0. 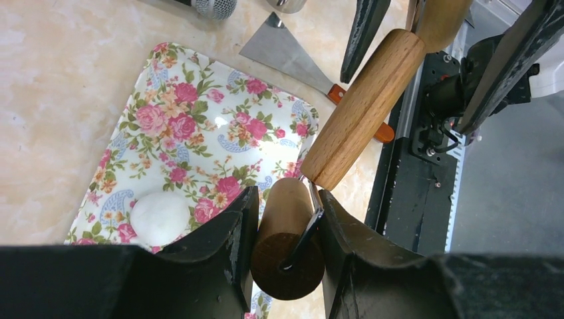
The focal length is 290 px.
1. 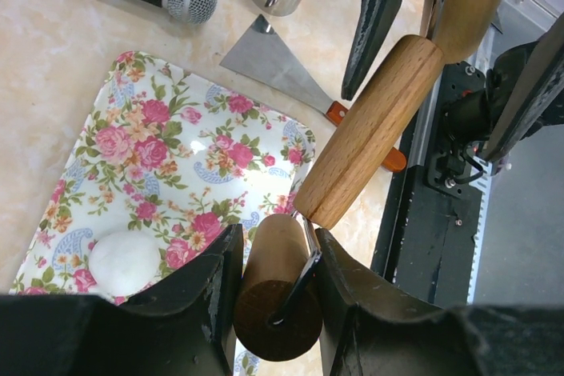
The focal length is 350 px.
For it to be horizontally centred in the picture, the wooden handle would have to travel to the left.
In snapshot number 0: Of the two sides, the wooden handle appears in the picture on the right.
